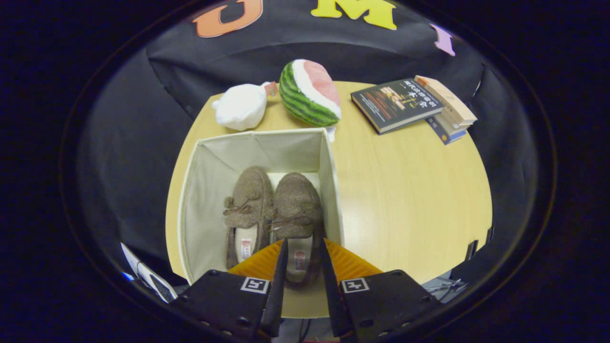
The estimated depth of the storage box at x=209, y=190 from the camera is 20 centimetres.
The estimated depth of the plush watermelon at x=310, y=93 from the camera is 29 centimetres.
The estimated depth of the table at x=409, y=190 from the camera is 31 centimetres.
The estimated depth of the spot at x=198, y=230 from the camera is 16 centimetres.
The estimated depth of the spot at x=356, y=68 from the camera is 48 centimetres.
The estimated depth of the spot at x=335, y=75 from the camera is 53 centimetres.
